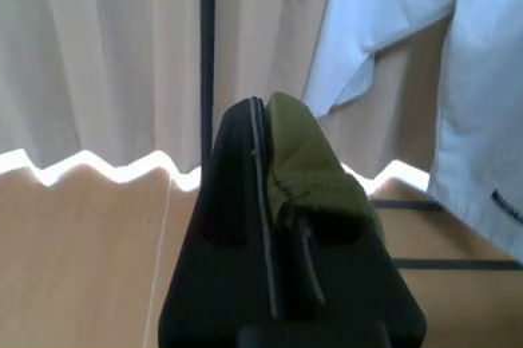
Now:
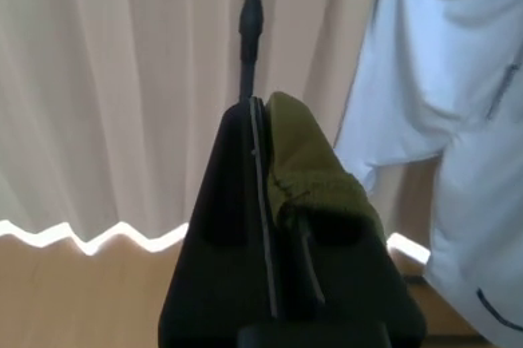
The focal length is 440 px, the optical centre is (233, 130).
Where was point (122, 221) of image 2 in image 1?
[85, 149]
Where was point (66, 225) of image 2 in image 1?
[21, 152]
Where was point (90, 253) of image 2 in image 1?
[48, 184]
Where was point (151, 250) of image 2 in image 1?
[118, 181]
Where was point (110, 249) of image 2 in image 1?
[71, 180]
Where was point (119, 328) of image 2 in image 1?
[75, 258]
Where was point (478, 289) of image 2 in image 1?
[493, 191]
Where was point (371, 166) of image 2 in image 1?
[366, 52]
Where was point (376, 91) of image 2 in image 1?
out of view
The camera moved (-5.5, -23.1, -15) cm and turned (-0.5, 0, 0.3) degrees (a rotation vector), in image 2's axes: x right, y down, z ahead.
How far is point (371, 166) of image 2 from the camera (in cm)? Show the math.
Same point in image 1: (366, 52)
Lens distortion: small
With the camera's turn undone = (366, 52) rotated by (0.5, 0, -0.3) degrees = (366, 47)
Disparity in y = 47 - 166 = -119 px
Pixels from centre = 47 - 130 = -83 px
Depth = (focal length * move down - pixels from centre * move ahead) / disparity = (440 * (-23.1) - (-83) * (-15)) / (-119) = (-10164 - 1245) / (-119) = -11409 / (-119) = 95.9 cm
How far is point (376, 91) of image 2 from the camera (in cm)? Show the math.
Same point in image 1: out of view, so can't triangulate
Depth by eye ~ 83.3 cm
